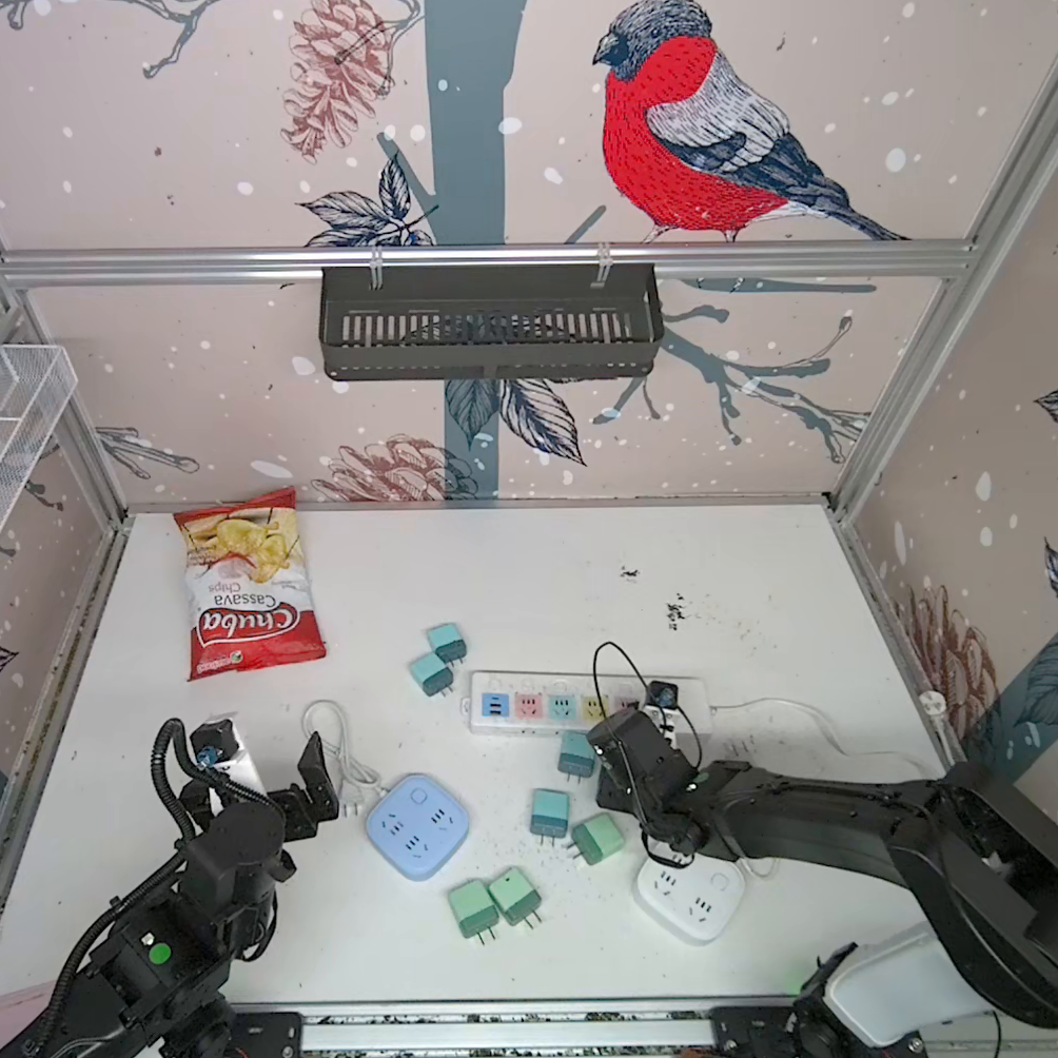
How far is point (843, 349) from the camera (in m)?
1.06
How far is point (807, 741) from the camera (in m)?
0.96
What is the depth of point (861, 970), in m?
0.61
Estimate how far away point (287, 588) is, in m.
1.10
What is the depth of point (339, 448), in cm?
120.4
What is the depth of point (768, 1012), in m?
0.76
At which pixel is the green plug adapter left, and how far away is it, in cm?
(471, 901), 83.5 cm
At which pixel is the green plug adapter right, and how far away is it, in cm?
(517, 901), 82.0 cm
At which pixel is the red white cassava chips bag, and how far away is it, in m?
(251, 605), 1.063 m
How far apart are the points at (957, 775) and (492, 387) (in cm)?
78.5
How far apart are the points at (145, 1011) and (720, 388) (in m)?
1.03
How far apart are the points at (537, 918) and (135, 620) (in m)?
0.68
